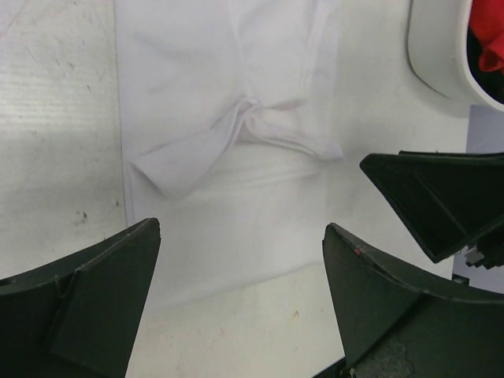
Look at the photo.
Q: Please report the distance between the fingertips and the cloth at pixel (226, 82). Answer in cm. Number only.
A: 16.8
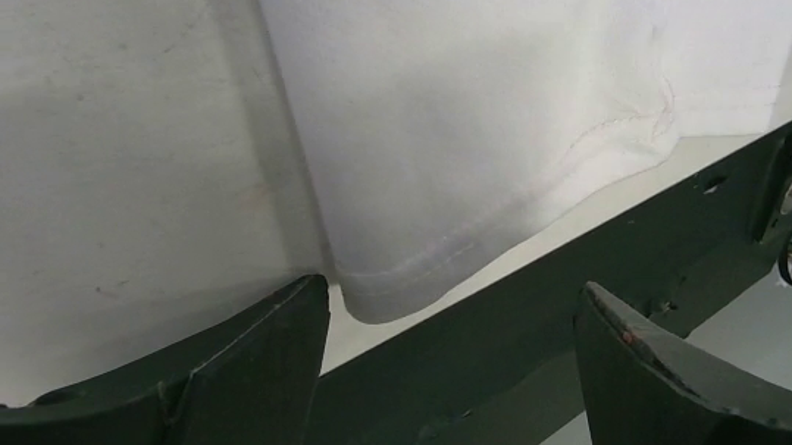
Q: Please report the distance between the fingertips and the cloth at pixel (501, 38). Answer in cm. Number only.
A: 6.6
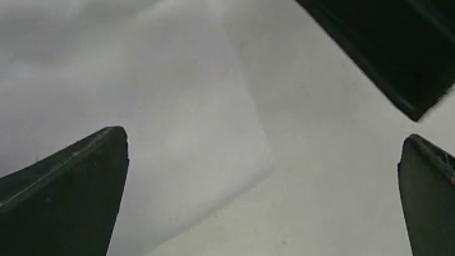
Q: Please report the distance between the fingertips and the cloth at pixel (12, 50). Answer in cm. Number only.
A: 18.1
